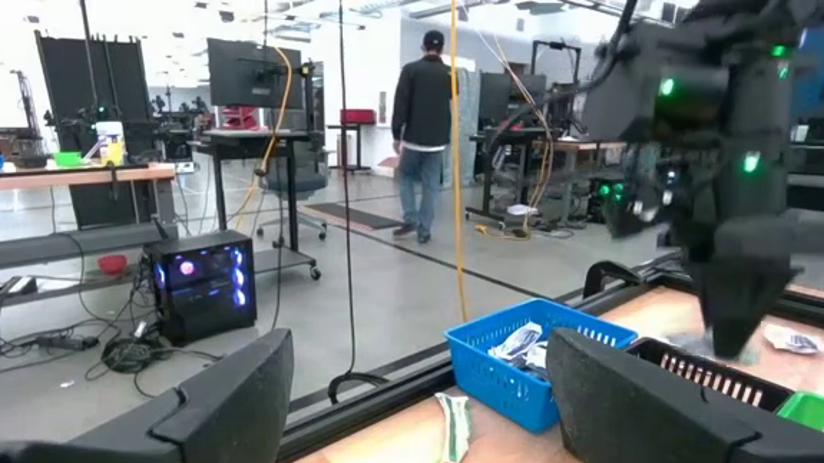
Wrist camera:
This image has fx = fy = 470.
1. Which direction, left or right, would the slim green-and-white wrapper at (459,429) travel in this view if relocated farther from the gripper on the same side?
Right.
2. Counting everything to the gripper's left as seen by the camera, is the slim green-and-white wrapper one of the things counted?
No.
